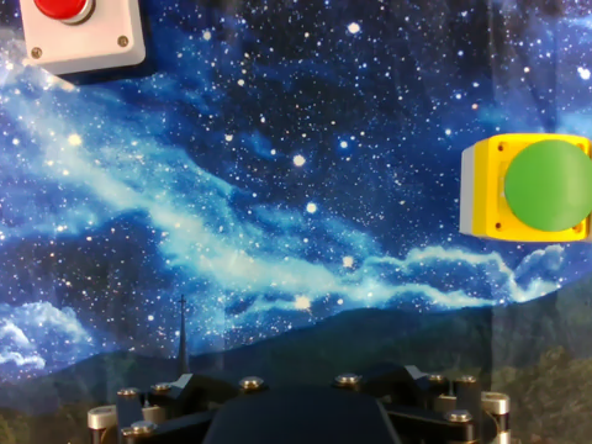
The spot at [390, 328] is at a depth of 17.5 in.
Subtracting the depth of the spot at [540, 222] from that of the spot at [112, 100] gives 3.1 in.
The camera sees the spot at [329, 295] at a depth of 17.5 in.
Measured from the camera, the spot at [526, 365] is 17.5 in away.
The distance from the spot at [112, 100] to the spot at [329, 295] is 9.1 in.
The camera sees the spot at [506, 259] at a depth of 17.5 in.
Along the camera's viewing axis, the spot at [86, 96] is 17.4 in out.
